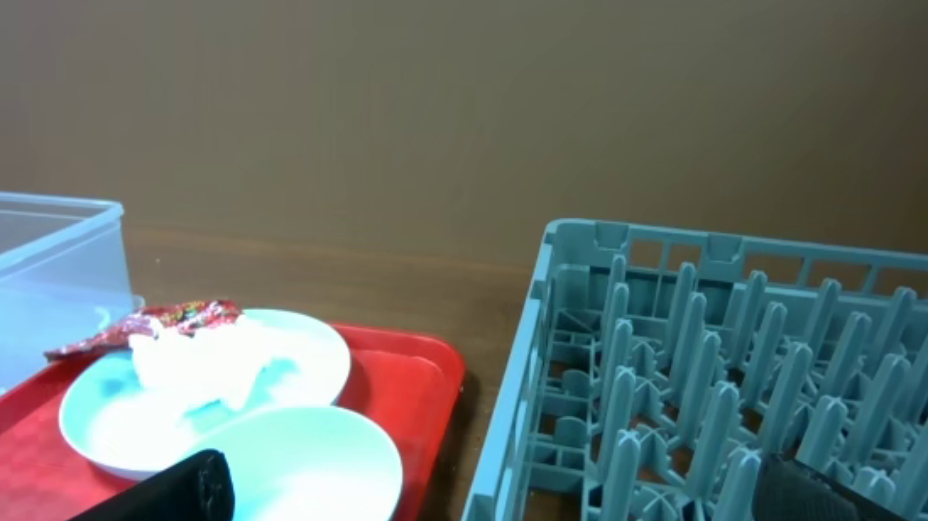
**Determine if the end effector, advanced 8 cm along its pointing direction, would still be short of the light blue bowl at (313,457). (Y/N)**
Y

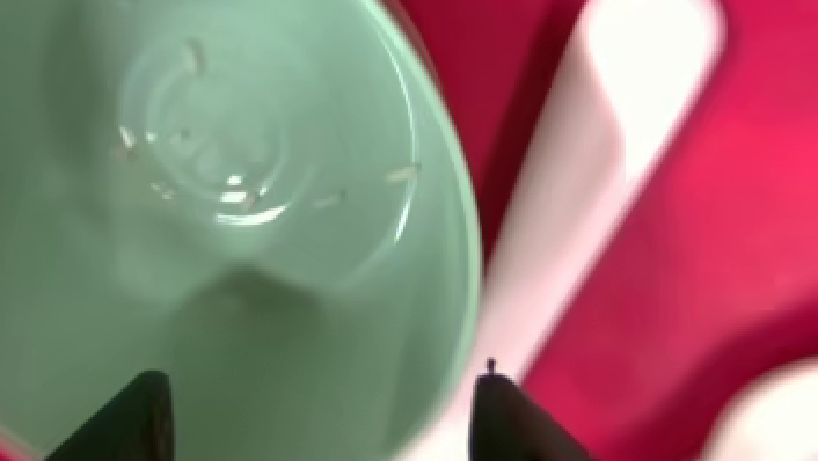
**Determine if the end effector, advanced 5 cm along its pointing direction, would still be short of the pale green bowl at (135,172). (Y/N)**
Y

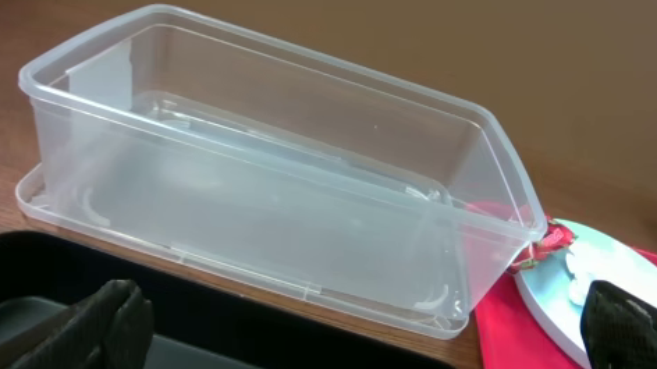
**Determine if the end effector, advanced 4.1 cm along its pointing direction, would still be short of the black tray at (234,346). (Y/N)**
Y

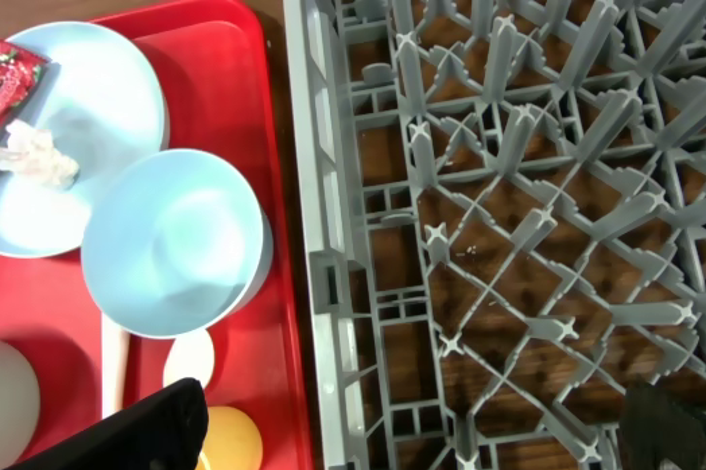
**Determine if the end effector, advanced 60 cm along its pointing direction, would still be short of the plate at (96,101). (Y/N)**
N

